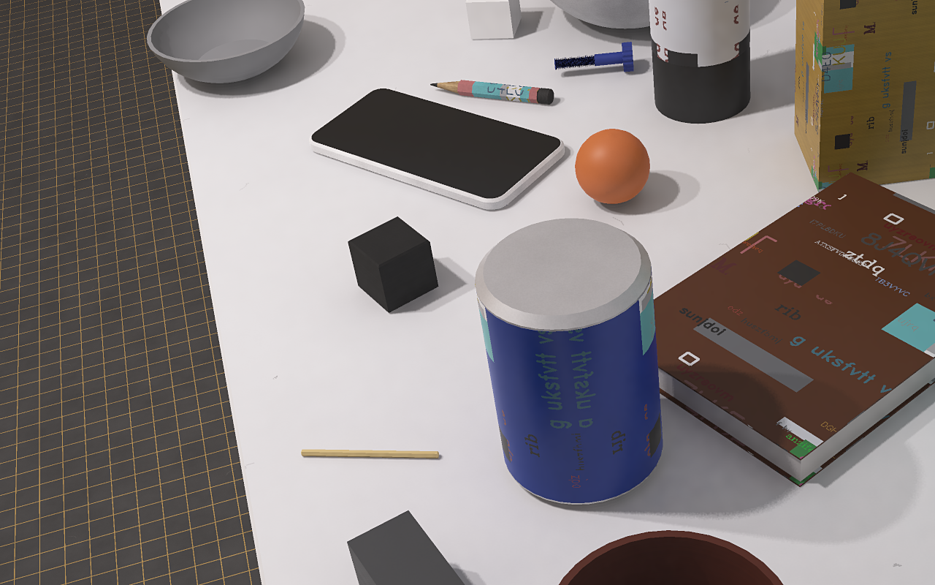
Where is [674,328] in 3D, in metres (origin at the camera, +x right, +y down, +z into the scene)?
(0.102, 0.018, 0.662)

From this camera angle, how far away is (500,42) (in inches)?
37.57

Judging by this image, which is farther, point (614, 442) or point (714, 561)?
point (614, 442)

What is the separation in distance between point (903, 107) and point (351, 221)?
0.319 metres

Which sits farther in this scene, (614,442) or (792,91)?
(792,91)

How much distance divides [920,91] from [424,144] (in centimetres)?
29.6

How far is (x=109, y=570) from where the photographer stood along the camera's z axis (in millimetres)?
1696

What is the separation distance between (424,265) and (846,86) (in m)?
0.245

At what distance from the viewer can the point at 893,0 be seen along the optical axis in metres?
0.690

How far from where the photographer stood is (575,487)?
0.592 m

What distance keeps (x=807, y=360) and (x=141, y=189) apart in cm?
192.7

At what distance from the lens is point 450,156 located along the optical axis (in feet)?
2.725

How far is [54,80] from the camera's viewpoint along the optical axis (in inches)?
109.29

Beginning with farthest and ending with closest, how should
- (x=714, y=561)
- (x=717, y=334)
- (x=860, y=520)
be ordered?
(x=717, y=334), (x=860, y=520), (x=714, y=561)

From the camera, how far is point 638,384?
56.9cm

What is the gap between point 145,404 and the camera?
1936 millimetres

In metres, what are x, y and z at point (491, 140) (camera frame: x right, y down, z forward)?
(0.015, -0.095, 0.839)
